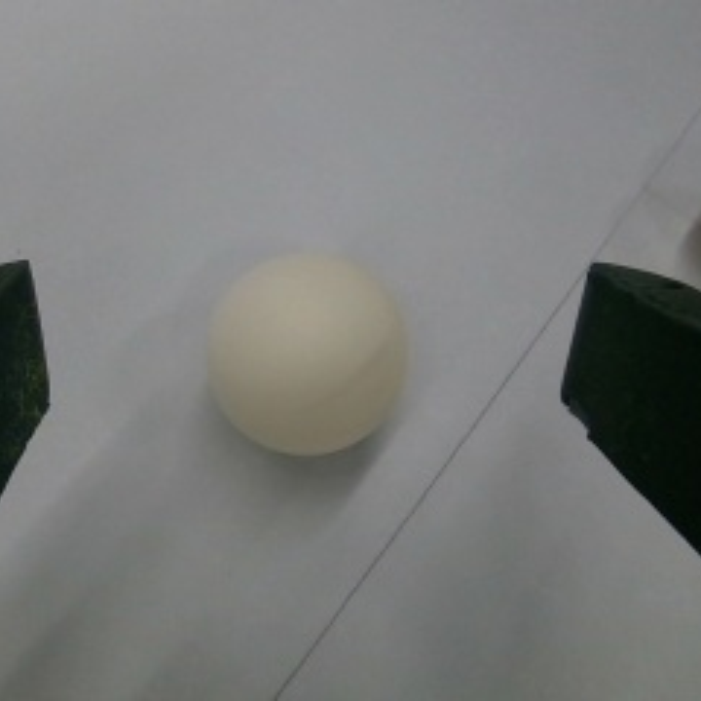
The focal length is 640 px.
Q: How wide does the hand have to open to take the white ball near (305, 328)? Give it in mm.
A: 38 mm
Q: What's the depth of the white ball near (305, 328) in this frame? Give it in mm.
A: 110 mm
